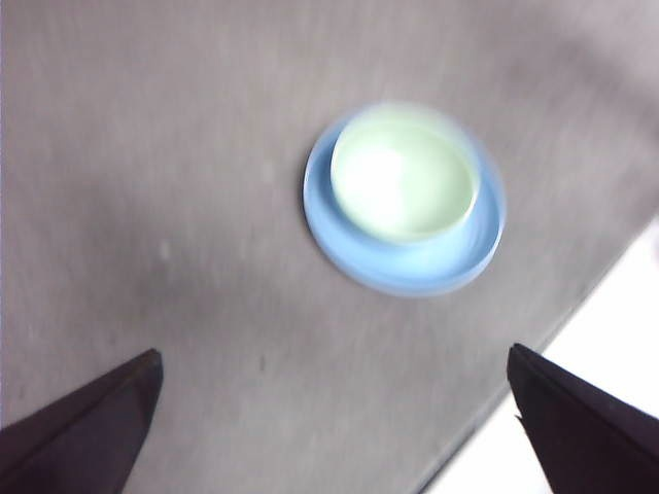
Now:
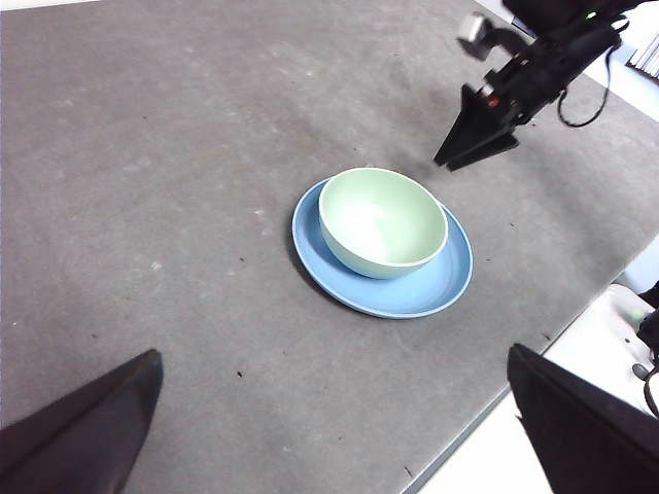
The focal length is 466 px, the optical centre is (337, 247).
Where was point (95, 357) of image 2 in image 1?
[118, 367]
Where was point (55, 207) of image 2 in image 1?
[54, 205]
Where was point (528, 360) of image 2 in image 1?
on the gripper
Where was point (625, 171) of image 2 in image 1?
out of view
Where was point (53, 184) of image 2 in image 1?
[47, 178]
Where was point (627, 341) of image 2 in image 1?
out of view
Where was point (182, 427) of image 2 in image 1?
[212, 431]
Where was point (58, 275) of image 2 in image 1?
[68, 282]
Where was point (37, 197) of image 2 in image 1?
[34, 195]
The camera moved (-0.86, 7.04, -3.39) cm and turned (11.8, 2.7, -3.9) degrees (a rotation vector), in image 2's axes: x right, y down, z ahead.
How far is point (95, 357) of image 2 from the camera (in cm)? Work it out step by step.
Match in image 1: (118, 367)
Lens distortion: small
Corrected for the turn = (118, 367) rotated by (-11.8, -2.7, 3.9) degrees = (60, 463)
Shift in y = 463 − 357 = 106 px
Pixels from centre = 463 − 247 = 216 px
Depth = (focal length × move down − pixels from centre × move ahead) ÷ shift = (466 × 7.04 − 216 × (-3.39)) ÷ 106 = (3280.64 − (-732.24)) ÷ 106 = 4012.88 ÷ 106 = 37.9 cm
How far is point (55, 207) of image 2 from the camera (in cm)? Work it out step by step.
Match in image 1: (54, 205)
Lens distortion: small
Corrected for the turn = (54, 205) rotated by (-11.8, -2.7, 3.9) degrees = (24, 281)
Shift in y = 281 − 207 = 74 px
Pixels from centre = 281 − 247 = 34 px
Depth = (focal length × move down − pixels from centre × move ahead) ÷ shift = (466 × 7.04 − 34 × (-3.39)) ÷ 74 = (3280.64 − (-115.26)) ÷ 74 = 3395.9 ÷ 74 = 45.9 cm
